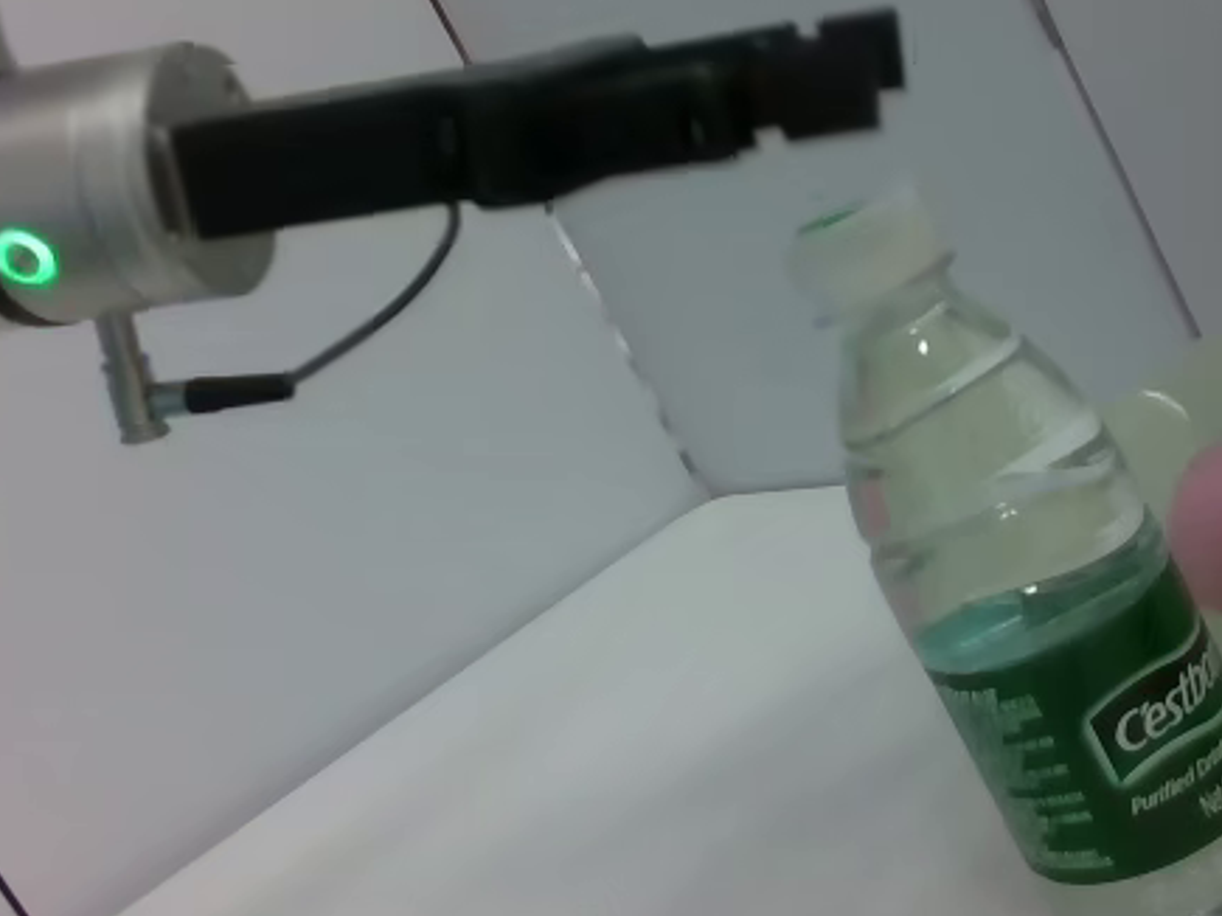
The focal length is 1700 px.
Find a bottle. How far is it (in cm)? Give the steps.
Position in the image: (1029, 583)
Edge pixels: (915, 647), (1155, 525)
Size in the image = √((1155 − 915)² + (647 − 525)²) = 269 px
True size ≈ 5.8 cm
Depth = focal length × true size / size in the image = 1700 × 5.8 / 269 = 36.7 cm
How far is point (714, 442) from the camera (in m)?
0.95
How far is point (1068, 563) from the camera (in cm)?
35.0
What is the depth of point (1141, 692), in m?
0.36
